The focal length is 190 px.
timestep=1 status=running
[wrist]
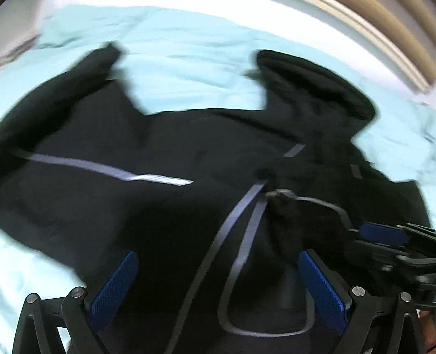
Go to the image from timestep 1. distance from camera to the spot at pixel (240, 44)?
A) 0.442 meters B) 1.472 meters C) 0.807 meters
A)
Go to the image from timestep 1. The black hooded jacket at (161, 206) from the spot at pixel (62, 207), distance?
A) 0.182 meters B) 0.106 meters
B)
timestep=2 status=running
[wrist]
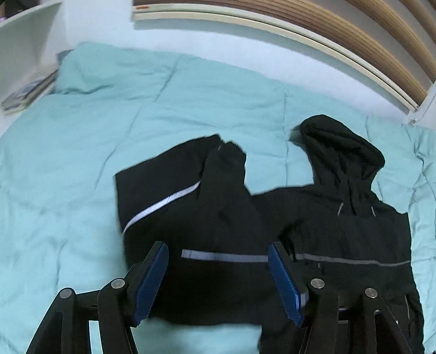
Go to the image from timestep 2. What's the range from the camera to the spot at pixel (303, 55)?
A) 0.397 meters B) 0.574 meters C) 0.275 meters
B)
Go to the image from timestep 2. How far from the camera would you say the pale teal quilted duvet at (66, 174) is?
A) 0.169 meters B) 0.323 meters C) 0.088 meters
B)
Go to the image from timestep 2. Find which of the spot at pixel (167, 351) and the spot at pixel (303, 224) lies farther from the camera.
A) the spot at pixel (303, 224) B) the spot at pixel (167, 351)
A)
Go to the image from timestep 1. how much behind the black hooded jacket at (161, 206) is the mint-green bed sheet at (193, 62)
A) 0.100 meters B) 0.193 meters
B)
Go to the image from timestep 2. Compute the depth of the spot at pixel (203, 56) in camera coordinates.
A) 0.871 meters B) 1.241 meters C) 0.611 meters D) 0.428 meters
C)
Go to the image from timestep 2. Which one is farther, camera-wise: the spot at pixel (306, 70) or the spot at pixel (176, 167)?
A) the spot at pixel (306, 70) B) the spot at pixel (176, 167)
A)
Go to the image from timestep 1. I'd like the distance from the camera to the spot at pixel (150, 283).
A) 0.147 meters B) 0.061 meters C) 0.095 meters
A)
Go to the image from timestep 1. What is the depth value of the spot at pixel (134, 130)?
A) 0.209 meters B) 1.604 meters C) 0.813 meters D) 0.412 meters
A)
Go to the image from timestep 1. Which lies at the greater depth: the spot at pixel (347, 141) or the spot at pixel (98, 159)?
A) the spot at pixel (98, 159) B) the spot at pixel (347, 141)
B)
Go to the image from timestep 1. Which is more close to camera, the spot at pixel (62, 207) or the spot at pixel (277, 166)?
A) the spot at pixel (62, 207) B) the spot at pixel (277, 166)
A)
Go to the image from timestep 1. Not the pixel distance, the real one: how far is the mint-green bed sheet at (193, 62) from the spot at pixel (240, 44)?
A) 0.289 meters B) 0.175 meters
B)
